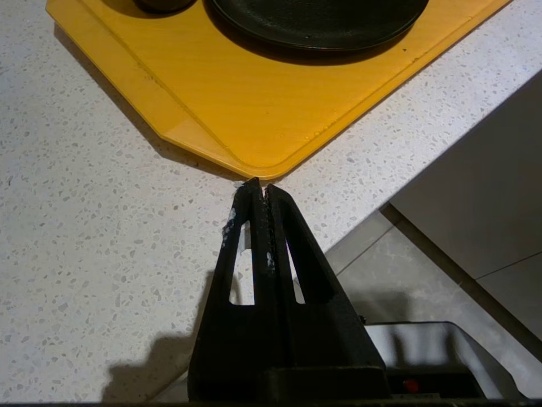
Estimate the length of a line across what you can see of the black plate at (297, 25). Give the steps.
Actual span ≈ 15.5 cm
Edge pixels: (231, 25), (411, 25)
Apparent span = 411 − 231 = 180 px
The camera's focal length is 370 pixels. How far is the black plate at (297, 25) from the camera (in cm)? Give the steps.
Distance = focal length × actual span ÷ apparent span = 370 × 15.5 ÷ 180 = 31.9 cm
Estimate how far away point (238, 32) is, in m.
0.331
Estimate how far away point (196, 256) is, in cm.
24.8
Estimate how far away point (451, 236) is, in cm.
98.8
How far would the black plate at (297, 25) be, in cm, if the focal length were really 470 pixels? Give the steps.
Distance = focal length × actual span ÷ apparent span = 470 × 15.5 ÷ 180 = 40.5 cm
